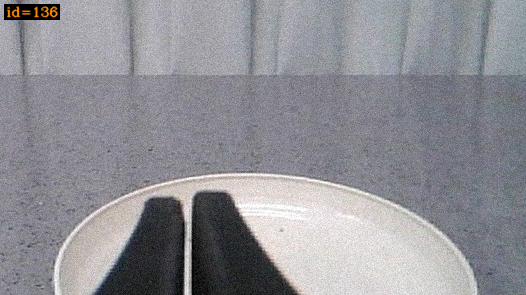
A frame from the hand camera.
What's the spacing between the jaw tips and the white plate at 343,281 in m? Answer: about 0.266 meters
